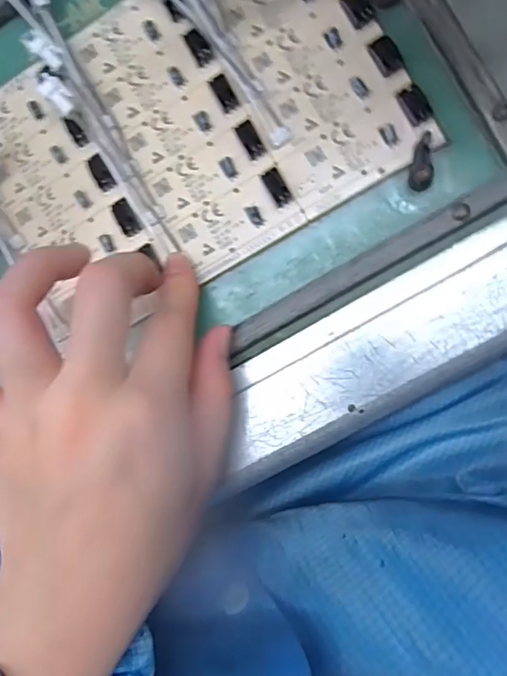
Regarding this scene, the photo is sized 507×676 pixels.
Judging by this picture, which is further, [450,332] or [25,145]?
[25,145]

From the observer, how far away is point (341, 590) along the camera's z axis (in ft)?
0.977

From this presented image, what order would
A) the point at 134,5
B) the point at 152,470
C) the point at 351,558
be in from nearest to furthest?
1. the point at 152,470
2. the point at 134,5
3. the point at 351,558

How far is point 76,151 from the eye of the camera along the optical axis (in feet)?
0.803

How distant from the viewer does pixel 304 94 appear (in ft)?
0.768

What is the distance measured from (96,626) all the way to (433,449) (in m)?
0.333

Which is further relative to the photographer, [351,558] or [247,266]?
[351,558]

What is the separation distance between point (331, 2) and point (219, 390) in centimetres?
17.3

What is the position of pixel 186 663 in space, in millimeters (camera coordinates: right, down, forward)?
(-35, 170, 275)

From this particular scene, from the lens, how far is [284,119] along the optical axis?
9.21 inches

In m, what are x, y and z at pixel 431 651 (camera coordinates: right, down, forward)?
(0.083, 0.147, 0.252)

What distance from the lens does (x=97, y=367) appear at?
175 mm

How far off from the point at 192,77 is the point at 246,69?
0.96 inches

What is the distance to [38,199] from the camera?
0.819ft

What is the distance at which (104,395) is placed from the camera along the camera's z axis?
0.173 meters

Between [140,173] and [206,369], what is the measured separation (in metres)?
0.099

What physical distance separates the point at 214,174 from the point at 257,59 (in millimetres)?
52

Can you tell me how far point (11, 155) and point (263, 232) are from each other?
12.7cm

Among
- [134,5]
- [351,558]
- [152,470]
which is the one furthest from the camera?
[351,558]

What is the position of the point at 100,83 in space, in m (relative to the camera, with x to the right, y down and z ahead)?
(-0.071, -0.117, 0.245)

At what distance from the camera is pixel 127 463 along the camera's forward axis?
6.68 inches

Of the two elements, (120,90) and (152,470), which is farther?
(120,90)

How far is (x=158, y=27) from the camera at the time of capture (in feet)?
0.786
